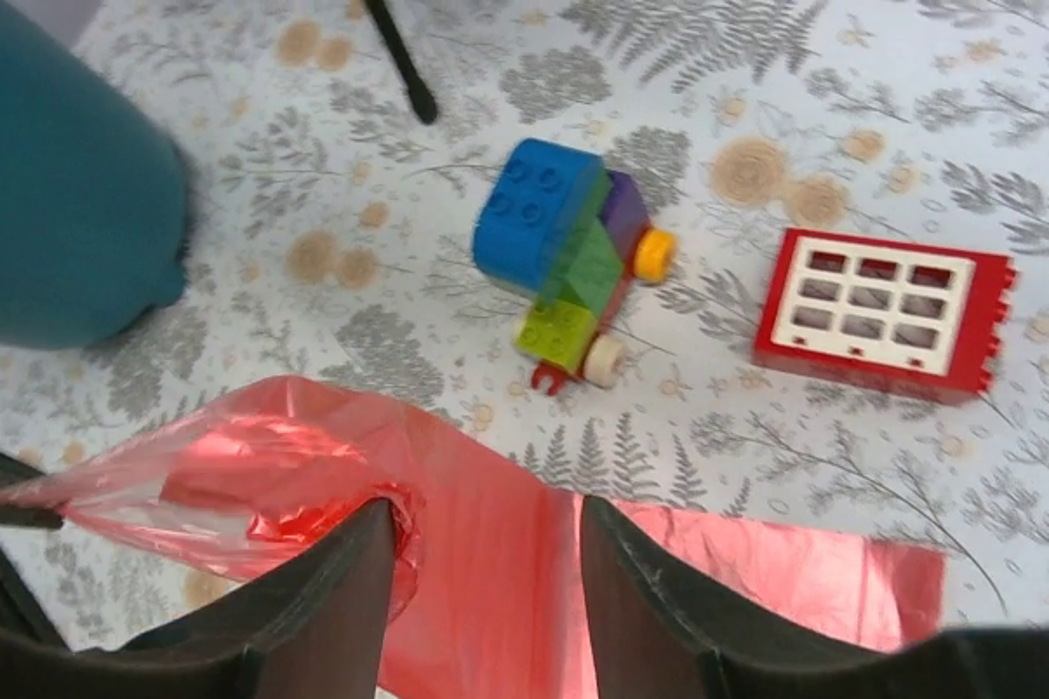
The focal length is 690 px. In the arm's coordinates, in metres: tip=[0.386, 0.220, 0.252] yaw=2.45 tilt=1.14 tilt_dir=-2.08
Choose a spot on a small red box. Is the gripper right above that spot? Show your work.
Small red box: at (896, 317)
Spot straight below the gripper: (650, 557)
Gap right in the image ≈ 0.121 m
Gap up in the image ≈ 0.104 m
Image right, in the arm's axes = (cos(yaw), sin(yaw)) = (cos(2.45), sin(2.45)) = (-0.770, 0.638)
Image up, in the arm's axes = (-sin(yaw), cos(yaw)) = (-0.638, -0.770)
Move = gap right × image right + gap up × image up = 0.121 × (-0.770, 0.638) + 0.104 × (-0.638, -0.770) = (-0.160, -0.003) m
New position = tip + move = (0.386, 0.220) + (-0.160, -0.003) = (0.226, 0.217) m
Length of the move = √((-0.160)² + (-0.003)²) = 0.160 m
Lined up (within 0.02 m)? 0.160 ≥ 0.02, so no
